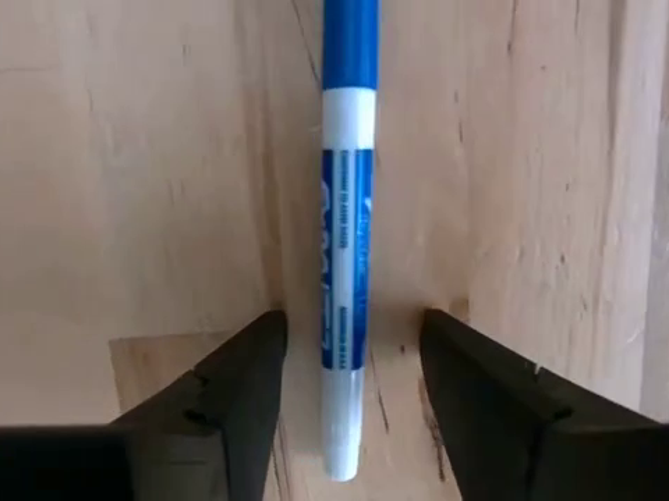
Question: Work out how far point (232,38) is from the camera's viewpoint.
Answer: That's 8 centimeters.

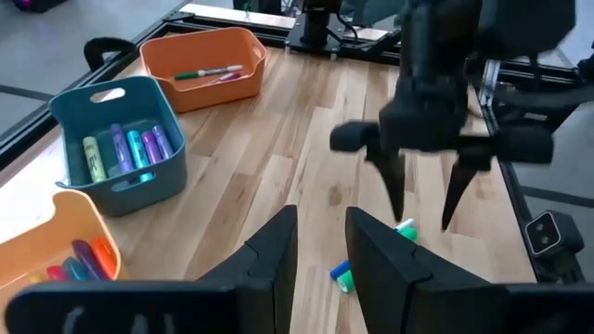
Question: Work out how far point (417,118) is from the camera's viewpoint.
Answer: That's 22 centimeters.

